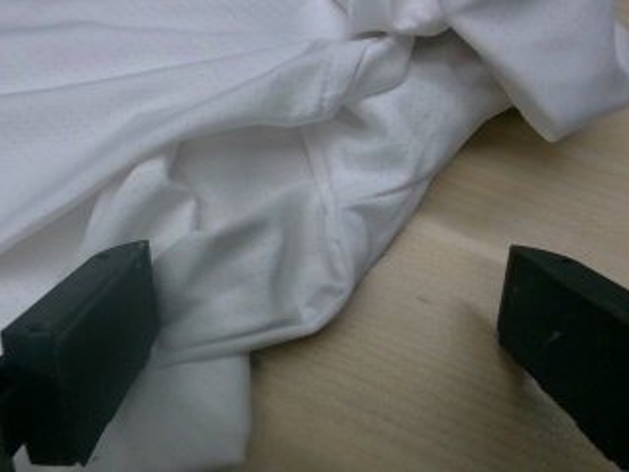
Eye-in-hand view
- Distance of the spot at <380, 229> from the lens?
- 10.4cm
- the depth at the spot at <63, 307>?
- 6.5cm
- What is the depth value of the spot at <398, 195>?
- 10.5cm
- What distance is the spot at <87, 272> from the camera at?
- 7.6cm
- Work out how far the spot at <394, 268> is from the camera's viewpoint.
- 11.7cm
- What's the depth of the spot at <93, 46> in this frame?
- 14.4cm
- Find the distance between the spot at <280, 415> and the camera.
- 10.3cm
